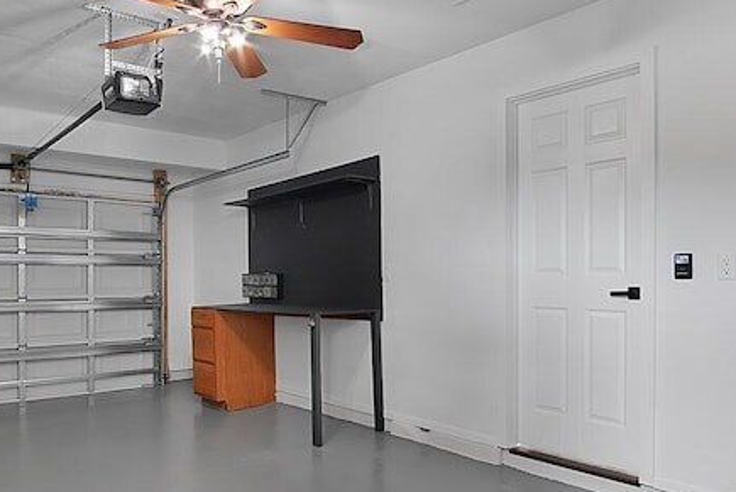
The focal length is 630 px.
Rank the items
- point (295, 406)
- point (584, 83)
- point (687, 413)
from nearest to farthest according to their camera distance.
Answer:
point (687, 413) → point (584, 83) → point (295, 406)

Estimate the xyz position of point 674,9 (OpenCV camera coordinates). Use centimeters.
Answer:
(147, -113, 321)

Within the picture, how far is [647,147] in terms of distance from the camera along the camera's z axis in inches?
128

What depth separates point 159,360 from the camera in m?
6.61

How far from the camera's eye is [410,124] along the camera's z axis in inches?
178

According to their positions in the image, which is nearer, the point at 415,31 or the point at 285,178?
the point at 415,31

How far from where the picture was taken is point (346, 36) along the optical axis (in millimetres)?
2839

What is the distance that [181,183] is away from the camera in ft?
22.4

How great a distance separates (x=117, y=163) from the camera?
620cm

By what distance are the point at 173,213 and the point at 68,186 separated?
115cm

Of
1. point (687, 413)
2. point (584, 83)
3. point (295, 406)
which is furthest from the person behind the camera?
point (295, 406)

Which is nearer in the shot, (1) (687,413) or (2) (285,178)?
(1) (687,413)

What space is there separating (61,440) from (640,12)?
4.45 metres

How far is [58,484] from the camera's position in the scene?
329 centimetres

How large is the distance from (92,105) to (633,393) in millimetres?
4538

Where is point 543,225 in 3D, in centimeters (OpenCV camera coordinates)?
(103, -11, 376)

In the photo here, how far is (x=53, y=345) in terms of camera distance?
5898mm

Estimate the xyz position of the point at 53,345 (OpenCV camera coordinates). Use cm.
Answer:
(-309, 98, 590)

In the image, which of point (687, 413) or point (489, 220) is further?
point (489, 220)

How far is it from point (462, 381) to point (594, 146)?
164 cm

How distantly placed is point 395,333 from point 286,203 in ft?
5.89

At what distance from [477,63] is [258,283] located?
9.23ft

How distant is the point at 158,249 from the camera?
22.0ft
